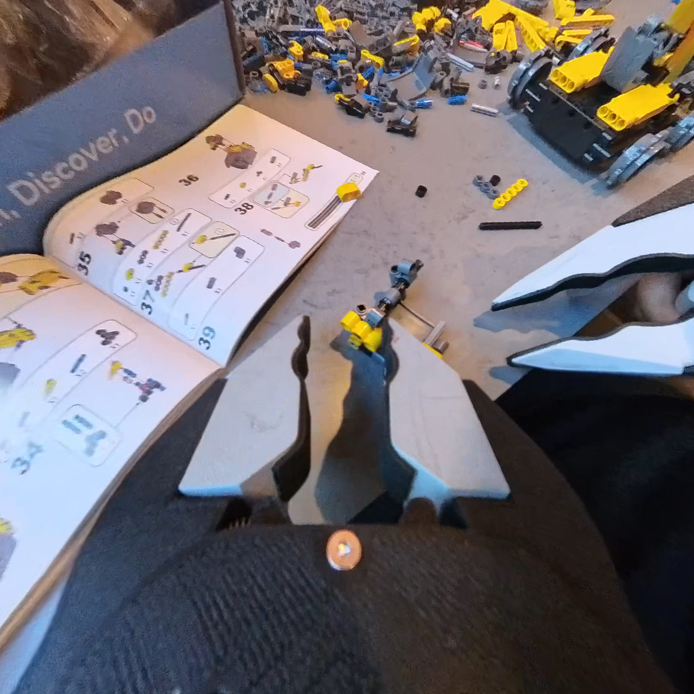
(1) Please compare pixel (x=136, y=284) and pixel (x=9, y=497) and say which is nearer to the camera.
Solution: Pixel (x=9, y=497)
(2) Judging by depth only, is pixel (x=656, y=554) nearer to the viewer than the open instruction booklet seen at (x=188, y=244)?
Solution: Yep
(3) In this picture, how far from the camera is the grey box seen at (x=112, y=94) in cm?
Solution: ~15.9 centimeters
